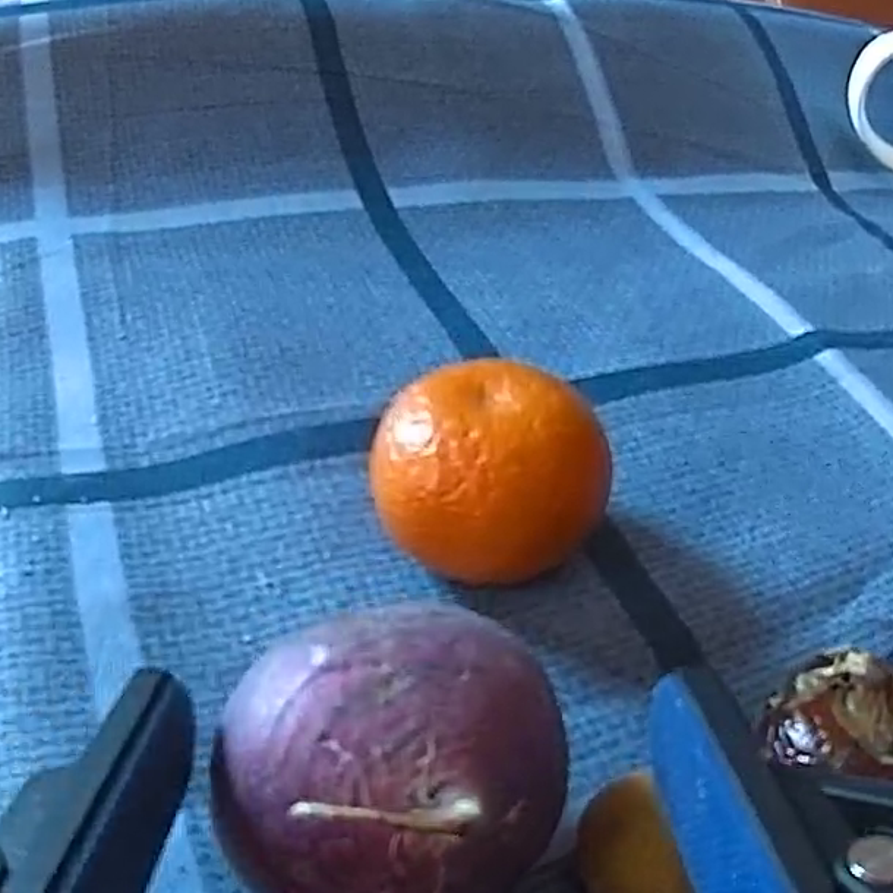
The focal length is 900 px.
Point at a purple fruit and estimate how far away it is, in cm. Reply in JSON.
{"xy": [391, 753], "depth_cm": 10.1}
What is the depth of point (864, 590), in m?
0.19
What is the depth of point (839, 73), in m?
0.37
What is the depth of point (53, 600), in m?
0.17
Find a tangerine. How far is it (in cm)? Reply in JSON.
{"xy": [489, 456], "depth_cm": 16.5}
